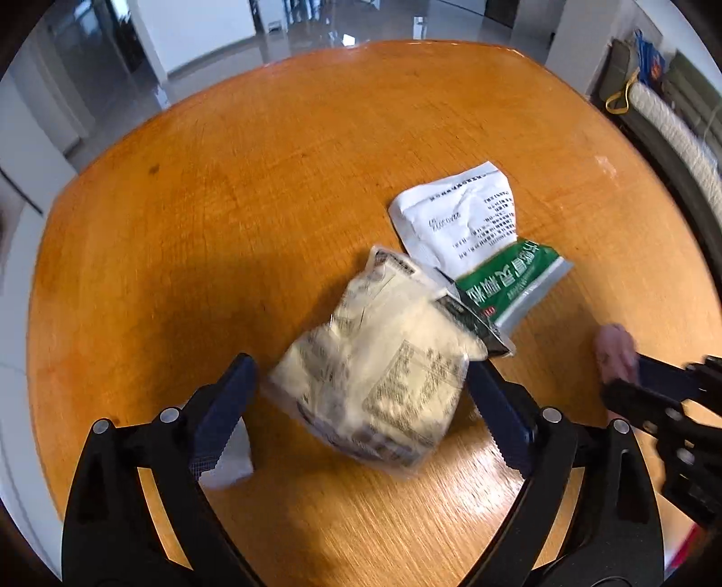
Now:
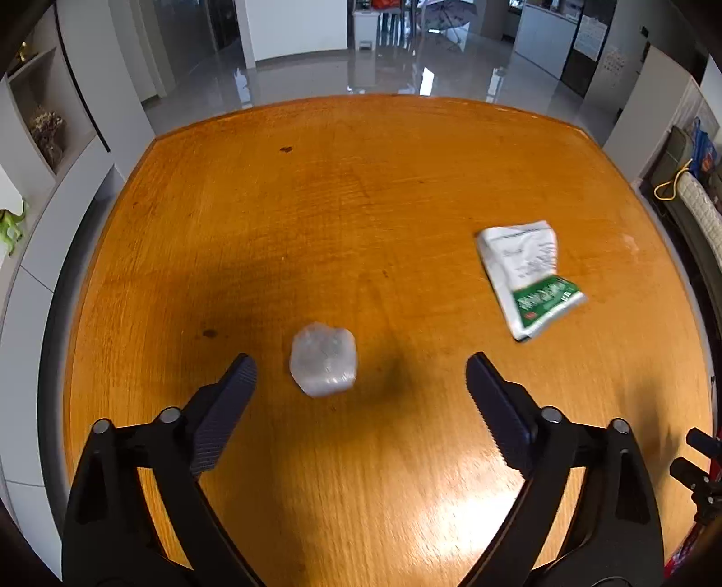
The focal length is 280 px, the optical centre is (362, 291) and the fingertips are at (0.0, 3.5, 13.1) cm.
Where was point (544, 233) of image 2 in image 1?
[491, 180]
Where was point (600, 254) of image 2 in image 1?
[572, 189]
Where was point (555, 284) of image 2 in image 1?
[520, 258]
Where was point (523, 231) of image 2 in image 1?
[458, 184]
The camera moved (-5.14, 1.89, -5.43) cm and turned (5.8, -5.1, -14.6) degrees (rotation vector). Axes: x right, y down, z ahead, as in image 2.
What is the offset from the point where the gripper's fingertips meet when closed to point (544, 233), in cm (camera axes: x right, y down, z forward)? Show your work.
Same point in image 1: (491, 180)
Lens distortion: too large to triangulate
Depth by eye ≈ 18.5 cm
Right of the camera ≈ 14.5 cm
Down from the camera ≈ -4.6 cm
From the fingertips = (right, down, depth) − fingertips = (14.5, -4.6, 18.5) − (0.0, 3.5, 13.1) = (14.5, -8.1, 5.4) cm
Between the fingers? no
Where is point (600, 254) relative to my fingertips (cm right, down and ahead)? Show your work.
Same point in image 1: (572, 189)
Lens distortion: too large to triangulate
Depth by eye ≈ 20.4 cm
Right of the camera ≈ 24.1 cm
Down from the camera ≈ -3.7 cm
From the fingertips = (right, down, depth) − fingertips = (24.1, -3.7, 20.4) − (0.0, 3.5, 13.1) = (24.1, -7.2, 7.3) cm
Between the fingers? no
